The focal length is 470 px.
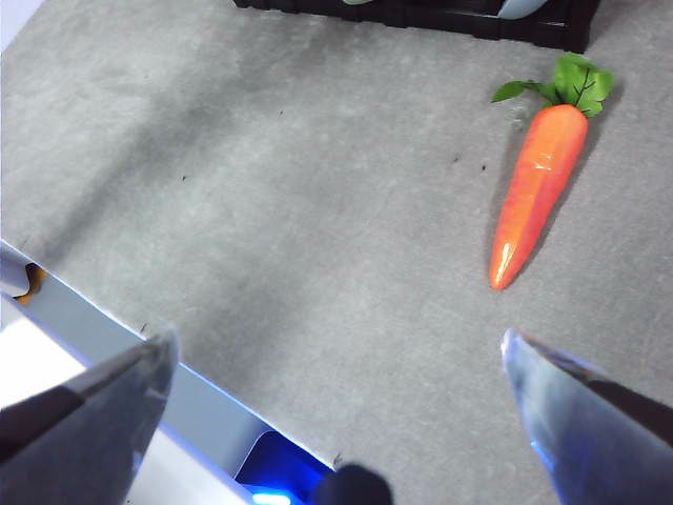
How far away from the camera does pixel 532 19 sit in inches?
15.46

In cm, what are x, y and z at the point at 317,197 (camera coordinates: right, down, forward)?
(-2.5, -4.8, 42.3)

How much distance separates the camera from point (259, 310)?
0.40 meters

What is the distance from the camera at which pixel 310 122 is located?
1.510ft

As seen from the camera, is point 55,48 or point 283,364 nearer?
point 283,364

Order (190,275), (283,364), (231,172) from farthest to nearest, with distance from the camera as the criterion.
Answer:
(231,172) → (190,275) → (283,364)

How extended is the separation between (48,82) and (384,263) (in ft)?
1.85

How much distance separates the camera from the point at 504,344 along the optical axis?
32.5cm

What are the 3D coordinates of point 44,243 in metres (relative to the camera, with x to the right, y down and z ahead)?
(-0.328, -0.008, 0.520)

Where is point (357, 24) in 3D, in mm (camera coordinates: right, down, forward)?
(12, -234, 492)

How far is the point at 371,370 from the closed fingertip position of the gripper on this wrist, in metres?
0.23

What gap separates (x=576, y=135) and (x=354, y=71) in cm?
22.5

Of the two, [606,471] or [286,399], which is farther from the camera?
[286,399]

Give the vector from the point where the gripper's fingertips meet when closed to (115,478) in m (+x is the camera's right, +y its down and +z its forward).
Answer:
(-0.048, 0.022, -0.033)

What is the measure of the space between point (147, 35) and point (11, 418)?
641mm

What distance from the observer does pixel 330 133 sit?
44.7 cm

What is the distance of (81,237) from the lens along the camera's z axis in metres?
0.51

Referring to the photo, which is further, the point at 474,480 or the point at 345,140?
the point at 345,140

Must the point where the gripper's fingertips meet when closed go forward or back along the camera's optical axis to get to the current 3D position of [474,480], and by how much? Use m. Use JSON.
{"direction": "forward", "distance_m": 0.166}

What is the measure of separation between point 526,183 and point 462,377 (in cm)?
14.2

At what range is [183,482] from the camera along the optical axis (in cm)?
36.7

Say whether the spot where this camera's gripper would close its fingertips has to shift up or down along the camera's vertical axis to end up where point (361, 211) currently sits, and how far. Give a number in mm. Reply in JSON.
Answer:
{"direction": "up", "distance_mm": 59}

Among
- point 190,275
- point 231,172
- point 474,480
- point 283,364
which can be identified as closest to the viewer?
point 474,480

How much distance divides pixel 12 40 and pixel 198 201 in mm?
532

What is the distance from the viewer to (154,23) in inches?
24.28

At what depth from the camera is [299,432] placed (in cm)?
34.9

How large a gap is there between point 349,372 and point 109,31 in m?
0.58
